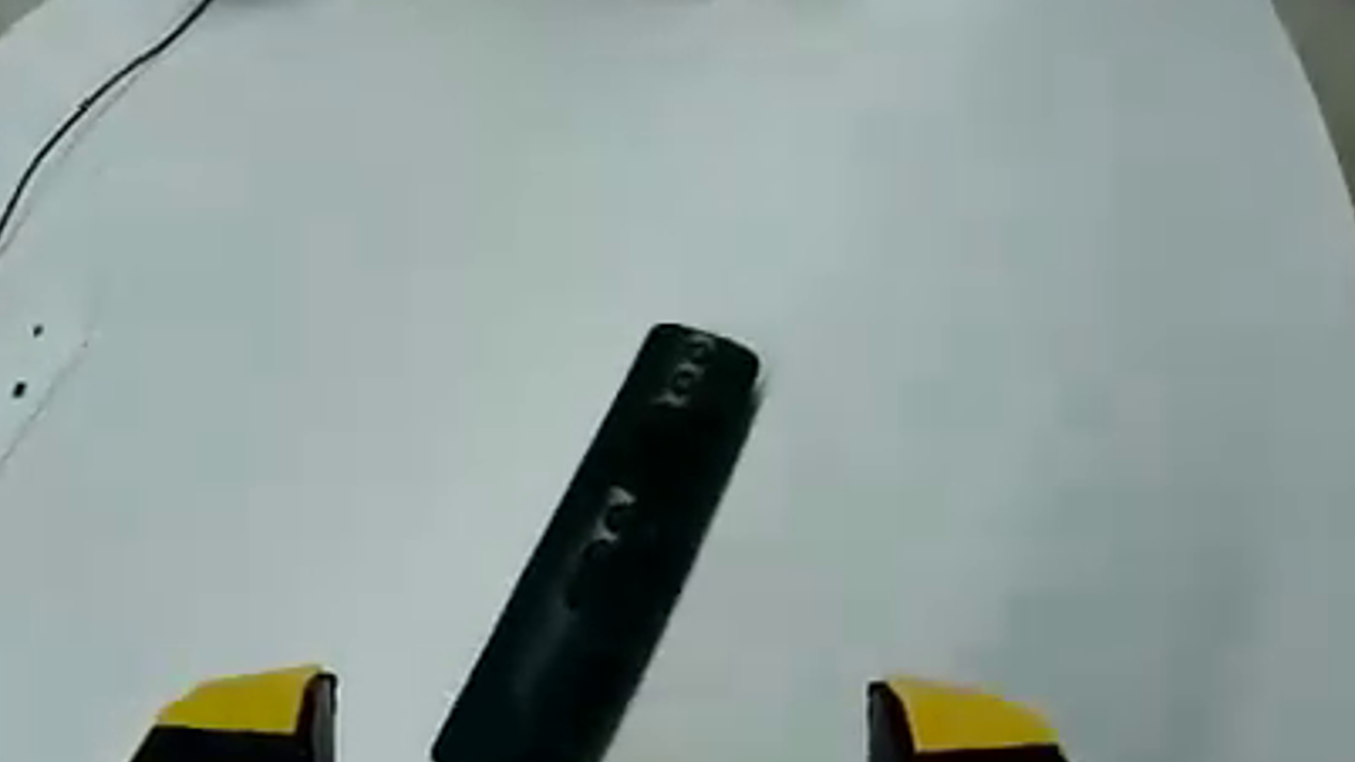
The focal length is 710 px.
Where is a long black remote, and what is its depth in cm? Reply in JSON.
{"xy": [530, 723], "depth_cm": 16.2}
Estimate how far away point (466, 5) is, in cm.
37.3
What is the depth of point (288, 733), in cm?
7.9
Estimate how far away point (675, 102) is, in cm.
30.5
